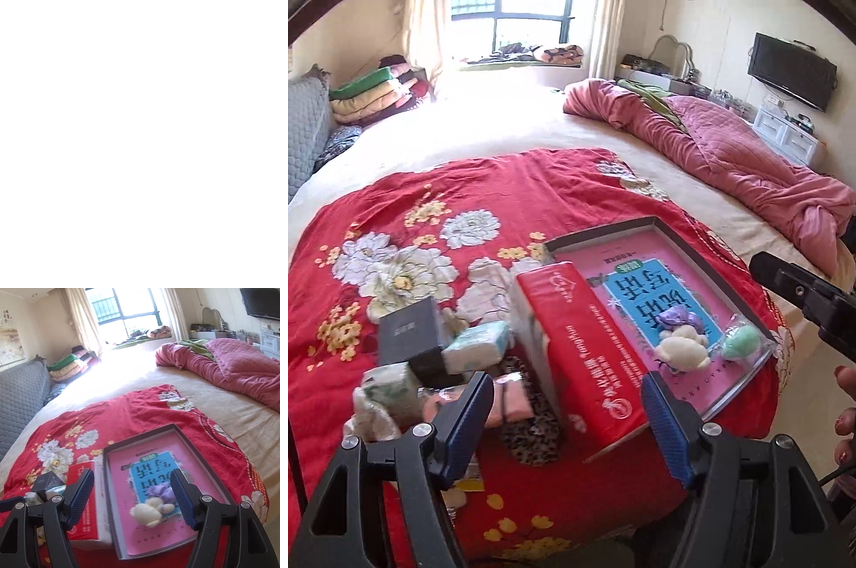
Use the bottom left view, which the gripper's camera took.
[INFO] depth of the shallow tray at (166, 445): 39 centimeters.
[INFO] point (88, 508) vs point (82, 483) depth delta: 11 centimeters.
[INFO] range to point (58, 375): 165 centimeters.
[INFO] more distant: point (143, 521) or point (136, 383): Point (136, 383).
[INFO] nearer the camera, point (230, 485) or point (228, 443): Point (230, 485).
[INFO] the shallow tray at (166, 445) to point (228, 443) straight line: 17 centimeters.
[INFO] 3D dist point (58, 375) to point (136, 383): 144 centimeters.
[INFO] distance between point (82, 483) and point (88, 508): 15 centimeters.
